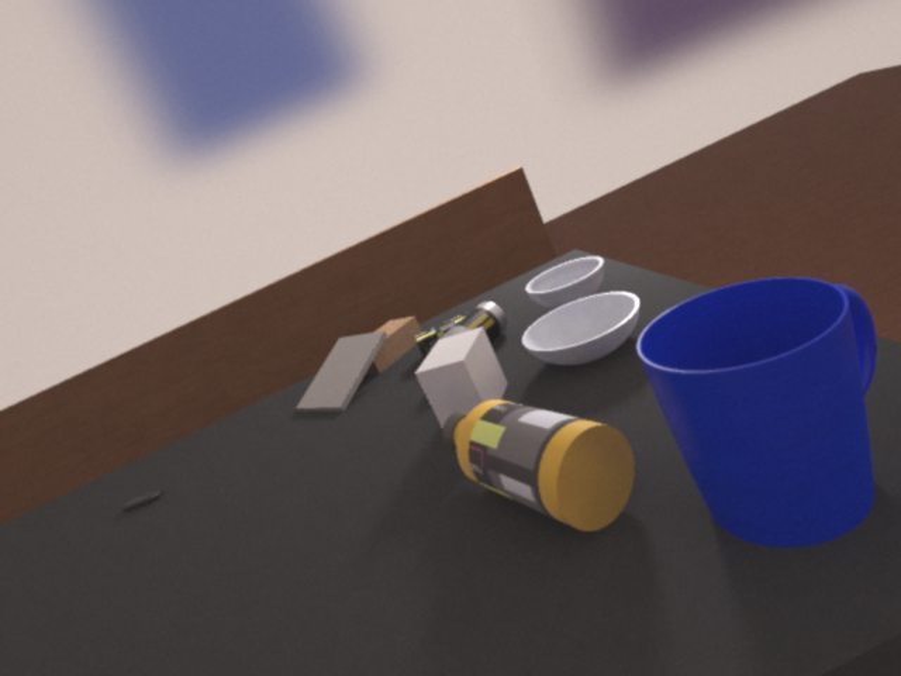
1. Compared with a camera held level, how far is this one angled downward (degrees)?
17
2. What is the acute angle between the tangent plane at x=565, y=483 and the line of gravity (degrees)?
0
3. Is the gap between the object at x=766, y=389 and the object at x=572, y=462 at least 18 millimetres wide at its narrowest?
yep
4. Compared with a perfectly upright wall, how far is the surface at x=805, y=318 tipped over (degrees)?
3
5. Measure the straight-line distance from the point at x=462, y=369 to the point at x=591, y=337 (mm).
150
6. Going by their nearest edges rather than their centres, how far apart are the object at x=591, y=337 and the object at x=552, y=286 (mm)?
36
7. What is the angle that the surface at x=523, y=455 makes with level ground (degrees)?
43
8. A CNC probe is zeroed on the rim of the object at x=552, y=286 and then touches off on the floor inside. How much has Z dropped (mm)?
34
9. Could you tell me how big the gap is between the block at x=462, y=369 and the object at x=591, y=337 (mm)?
28
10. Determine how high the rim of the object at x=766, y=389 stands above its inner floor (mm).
93
